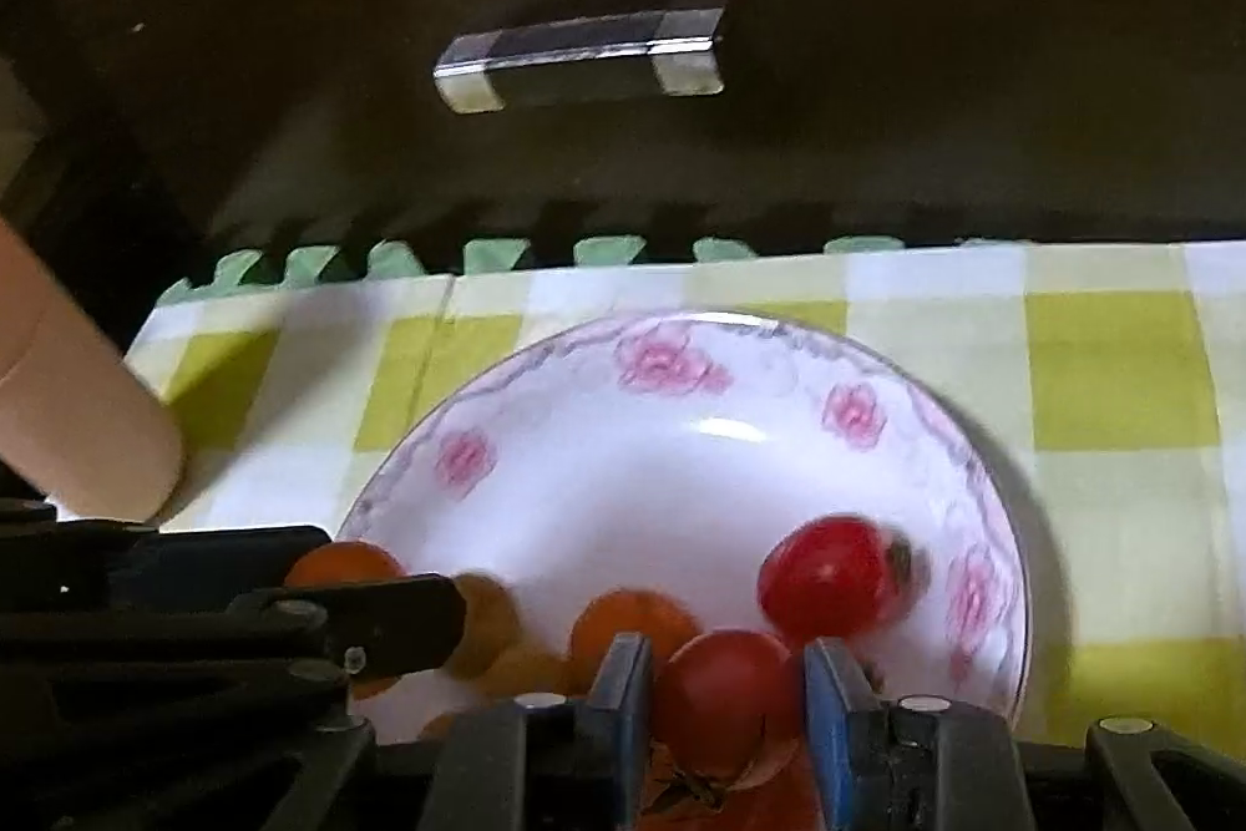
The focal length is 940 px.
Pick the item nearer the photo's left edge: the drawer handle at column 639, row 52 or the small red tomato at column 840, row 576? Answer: the drawer handle
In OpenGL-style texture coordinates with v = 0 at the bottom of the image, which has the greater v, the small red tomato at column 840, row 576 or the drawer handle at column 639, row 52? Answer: the drawer handle
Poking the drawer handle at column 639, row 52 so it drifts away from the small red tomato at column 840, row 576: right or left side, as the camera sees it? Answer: right
